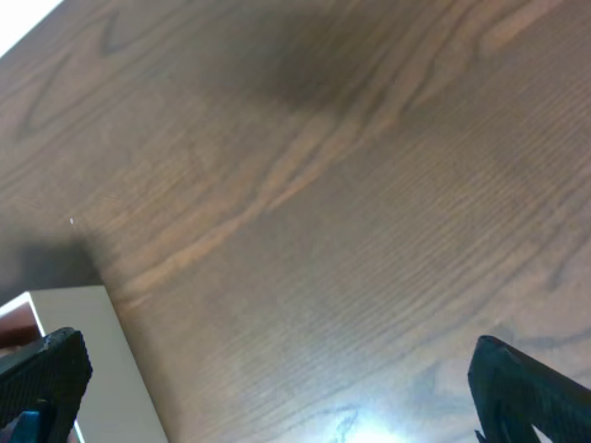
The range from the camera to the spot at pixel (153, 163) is 396 mm.
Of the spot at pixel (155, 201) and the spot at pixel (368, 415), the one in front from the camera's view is the spot at pixel (368, 415).
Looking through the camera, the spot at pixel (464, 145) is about 336 mm away.
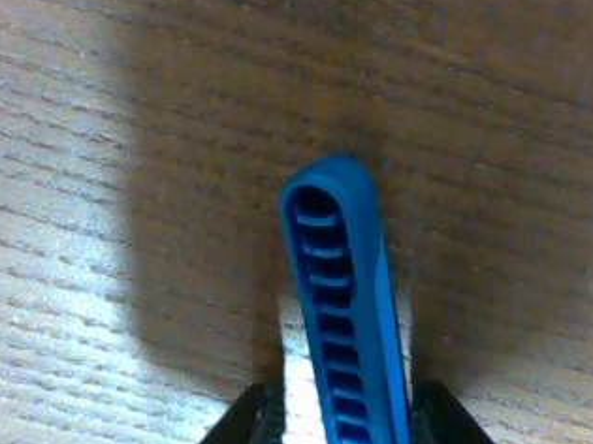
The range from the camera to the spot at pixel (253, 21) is 79 mm.
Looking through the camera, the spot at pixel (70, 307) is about 95 mm away.
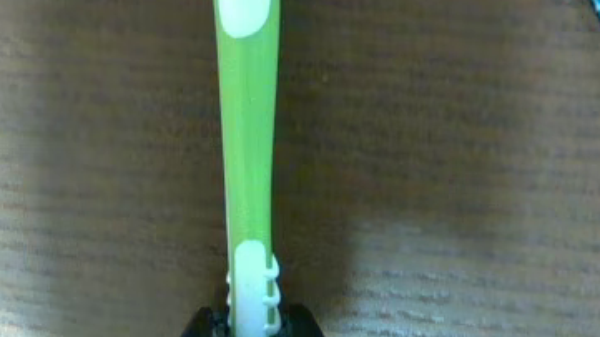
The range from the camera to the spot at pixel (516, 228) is 96 mm.
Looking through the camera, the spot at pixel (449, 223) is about 95 mm away.
